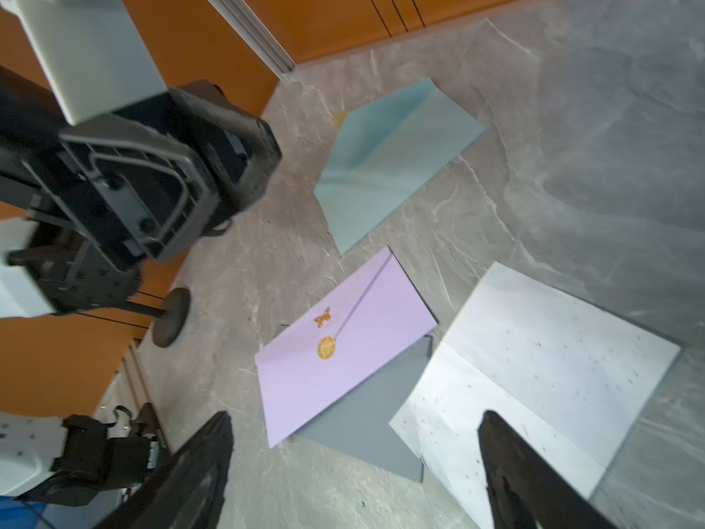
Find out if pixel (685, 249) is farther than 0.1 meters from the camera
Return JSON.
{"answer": true}

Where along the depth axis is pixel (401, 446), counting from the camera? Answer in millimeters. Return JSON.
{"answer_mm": 266}

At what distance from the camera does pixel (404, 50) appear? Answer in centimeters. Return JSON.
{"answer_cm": 47.6}

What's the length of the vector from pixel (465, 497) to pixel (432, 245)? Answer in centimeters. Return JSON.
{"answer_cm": 20.6}

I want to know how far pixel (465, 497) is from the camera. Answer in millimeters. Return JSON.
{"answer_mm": 227}

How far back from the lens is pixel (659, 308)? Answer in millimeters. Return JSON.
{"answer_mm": 199}

